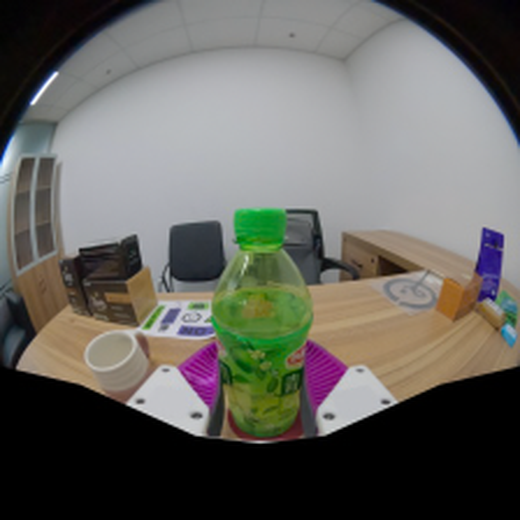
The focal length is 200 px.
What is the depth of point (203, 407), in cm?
6.4
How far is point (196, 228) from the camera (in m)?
1.264
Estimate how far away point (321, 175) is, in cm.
146.8
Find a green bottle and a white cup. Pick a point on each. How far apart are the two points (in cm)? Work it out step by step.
Green bottle: pixel (263, 305), depth ≈ 8.8 cm
White cup: pixel (110, 354), depth ≈ 17.6 cm
Gap in the image plane ≈ 21.4 cm
Depth gap = 17.6 - 8.8 = 8.8 cm
Total distance = sqrt(gap in the image plane^2 + depth gap^2) = sqrt(21.4^2 + 8.8^2) = 23.1 cm
